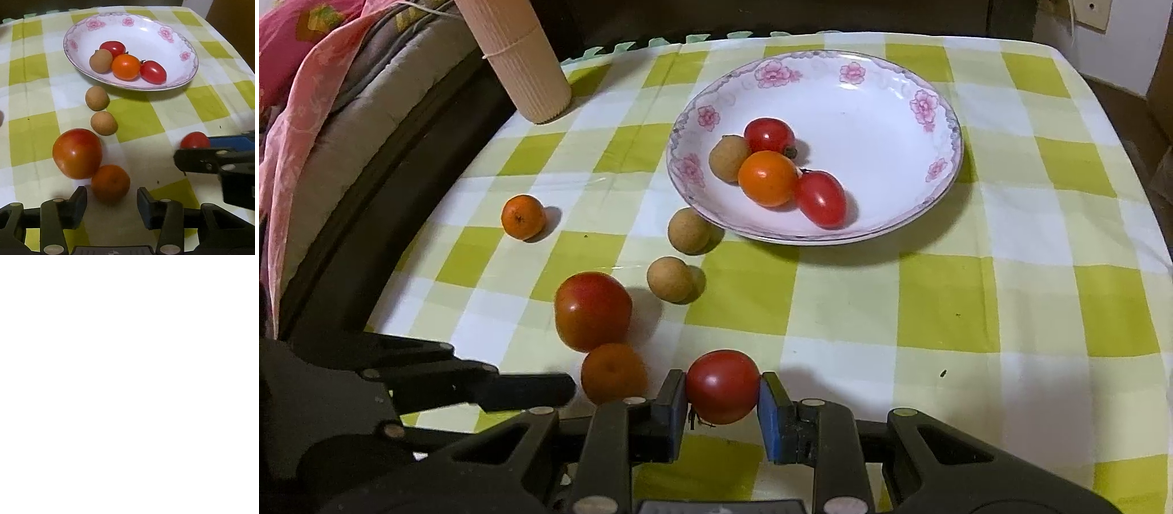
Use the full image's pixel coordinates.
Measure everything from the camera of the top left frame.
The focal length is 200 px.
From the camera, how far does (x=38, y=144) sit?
18.1cm

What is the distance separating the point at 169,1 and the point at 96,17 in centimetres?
22.0

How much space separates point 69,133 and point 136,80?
12.3 cm

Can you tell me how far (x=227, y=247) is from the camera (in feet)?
0.18

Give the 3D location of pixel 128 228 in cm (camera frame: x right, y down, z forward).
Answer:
(0.2, 8.7, 15.4)

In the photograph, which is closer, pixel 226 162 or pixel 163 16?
pixel 226 162

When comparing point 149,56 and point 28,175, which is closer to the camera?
point 28,175

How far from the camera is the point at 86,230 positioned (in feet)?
0.48

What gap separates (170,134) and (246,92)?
0.18m

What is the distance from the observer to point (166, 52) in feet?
0.94

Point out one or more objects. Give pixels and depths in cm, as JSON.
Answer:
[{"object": "large tomato", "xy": [77, 153], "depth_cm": 14.7}, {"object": "small orange", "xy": [110, 183], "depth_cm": 14.2}]

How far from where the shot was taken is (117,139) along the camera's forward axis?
0.20m

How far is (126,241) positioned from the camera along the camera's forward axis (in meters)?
0.15

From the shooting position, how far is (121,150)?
19.7 centimetres

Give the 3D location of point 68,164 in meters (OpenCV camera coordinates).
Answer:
(-0.046, 0.028, 0.147)

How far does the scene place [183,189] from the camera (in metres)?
0.18

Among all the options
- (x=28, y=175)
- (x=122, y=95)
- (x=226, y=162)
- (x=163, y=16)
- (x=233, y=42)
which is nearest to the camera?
(x=226, y=162)

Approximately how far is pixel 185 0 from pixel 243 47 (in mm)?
339
